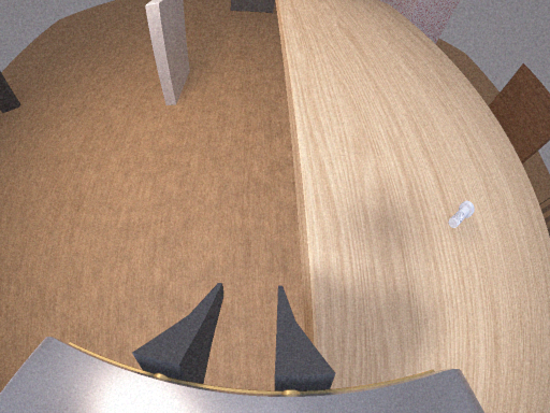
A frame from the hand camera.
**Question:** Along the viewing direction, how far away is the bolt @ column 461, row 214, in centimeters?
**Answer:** Approx. 19.6 centimeters.

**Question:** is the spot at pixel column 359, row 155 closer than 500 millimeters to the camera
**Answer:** Yes.

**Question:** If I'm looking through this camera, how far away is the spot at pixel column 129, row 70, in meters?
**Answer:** Approx. 1.346 meters.

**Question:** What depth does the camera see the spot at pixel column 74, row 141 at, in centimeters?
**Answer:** Approx. 102.0 centimeters.

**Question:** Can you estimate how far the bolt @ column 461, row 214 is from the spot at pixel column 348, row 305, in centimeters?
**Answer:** Approx. 16.2 centimeters.

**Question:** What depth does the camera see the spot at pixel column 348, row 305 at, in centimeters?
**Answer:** Approx. 16.0 centimeters.

